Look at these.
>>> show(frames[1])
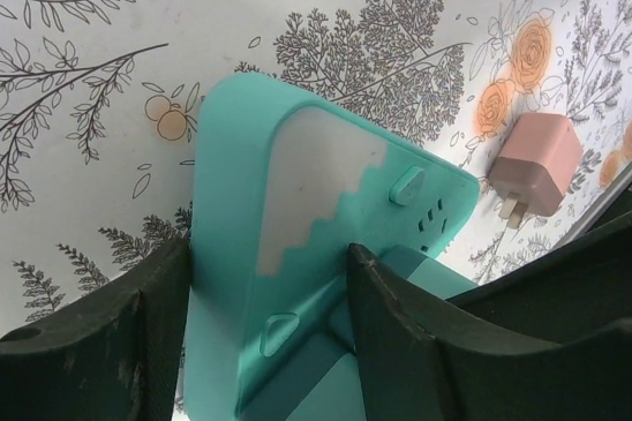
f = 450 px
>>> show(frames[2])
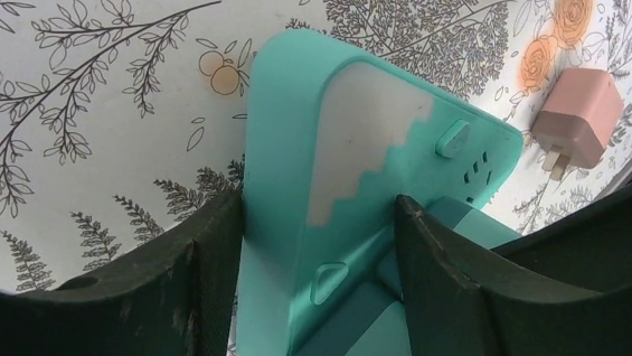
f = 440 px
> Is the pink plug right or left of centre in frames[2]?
right
